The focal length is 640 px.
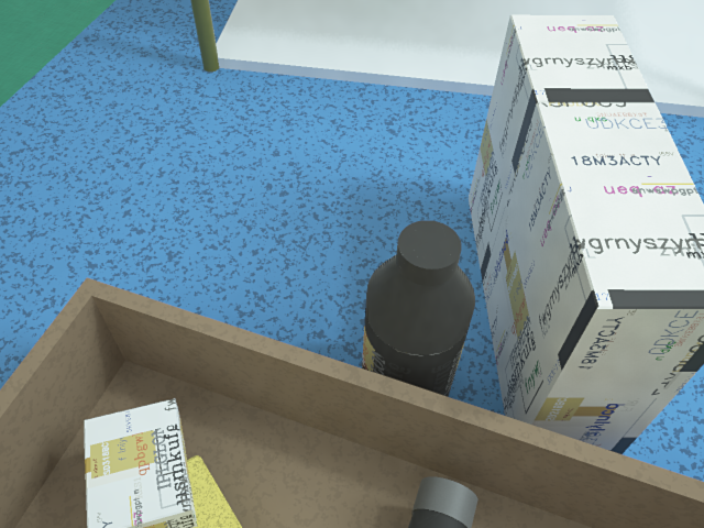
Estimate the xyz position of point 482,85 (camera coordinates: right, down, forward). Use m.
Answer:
(0.118, -0.161, 0.583)

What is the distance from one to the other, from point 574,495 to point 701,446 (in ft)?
0.358

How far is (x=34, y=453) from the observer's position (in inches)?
13.55

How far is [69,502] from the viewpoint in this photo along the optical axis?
0.355m

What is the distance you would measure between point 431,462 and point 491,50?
41.4 cm

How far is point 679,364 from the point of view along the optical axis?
0.291 m

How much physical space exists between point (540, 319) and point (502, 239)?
0.088m

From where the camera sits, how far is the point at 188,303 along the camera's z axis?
44.3cm

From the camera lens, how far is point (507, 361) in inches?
15.32

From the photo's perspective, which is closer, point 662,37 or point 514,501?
point 514,501

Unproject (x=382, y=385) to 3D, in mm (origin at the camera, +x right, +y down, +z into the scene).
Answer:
(15, 61, 324)

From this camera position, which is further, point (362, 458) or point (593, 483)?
point (362, 458)

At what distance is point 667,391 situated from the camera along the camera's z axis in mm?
311

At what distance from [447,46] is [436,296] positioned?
38.4 centimetres

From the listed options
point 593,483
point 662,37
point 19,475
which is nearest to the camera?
point 593,483

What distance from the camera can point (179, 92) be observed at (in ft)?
1.923

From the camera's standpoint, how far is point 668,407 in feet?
1.317

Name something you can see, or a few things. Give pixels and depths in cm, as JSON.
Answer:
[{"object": "bottle", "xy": [419, 309], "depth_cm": 31.2}, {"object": "box", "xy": [138, 470], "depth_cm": 31.4}]
